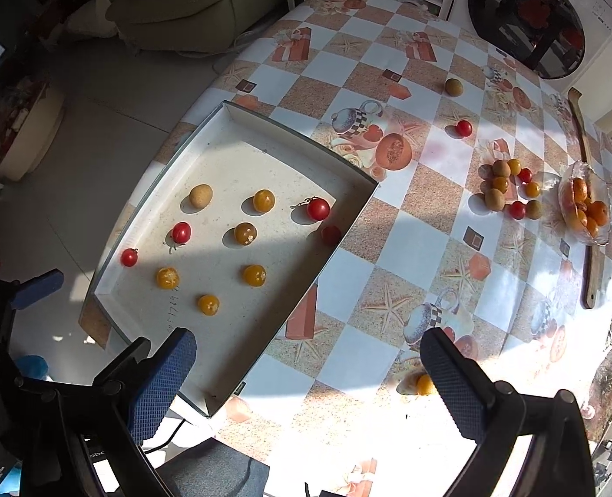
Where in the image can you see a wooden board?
[592,270]

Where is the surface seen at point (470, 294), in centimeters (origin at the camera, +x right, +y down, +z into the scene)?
(17.9, 4.9, 25.0)

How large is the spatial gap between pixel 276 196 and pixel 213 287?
117 millimetres

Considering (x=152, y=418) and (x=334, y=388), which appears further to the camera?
(x=334, y=388)

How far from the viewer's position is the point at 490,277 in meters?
0.250

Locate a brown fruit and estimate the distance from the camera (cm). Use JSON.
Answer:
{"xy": [454, 87], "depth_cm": 27.7}

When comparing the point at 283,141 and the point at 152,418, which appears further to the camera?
the point at 283,141

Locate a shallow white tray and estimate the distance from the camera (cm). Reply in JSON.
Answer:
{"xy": [270, 125], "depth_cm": 27.2}

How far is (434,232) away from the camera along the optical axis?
26.5cm

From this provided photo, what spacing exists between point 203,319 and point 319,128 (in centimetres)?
25.5

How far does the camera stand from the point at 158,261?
27.9cm

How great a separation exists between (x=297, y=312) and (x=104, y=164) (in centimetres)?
133.0

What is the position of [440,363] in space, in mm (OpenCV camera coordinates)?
(52, 45, 87)

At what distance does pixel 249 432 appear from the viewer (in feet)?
0.786

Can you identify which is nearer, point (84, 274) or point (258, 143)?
point (258, 143)

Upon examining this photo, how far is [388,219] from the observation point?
0.892 feet

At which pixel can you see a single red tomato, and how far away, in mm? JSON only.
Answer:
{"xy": [464, 127], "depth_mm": 269}

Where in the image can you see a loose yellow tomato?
[425,384]

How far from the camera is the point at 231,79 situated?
0.318 metres

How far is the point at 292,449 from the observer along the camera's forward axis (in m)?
0.233

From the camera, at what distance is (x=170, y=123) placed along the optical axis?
994mm

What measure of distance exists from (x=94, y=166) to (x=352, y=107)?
1372 mm
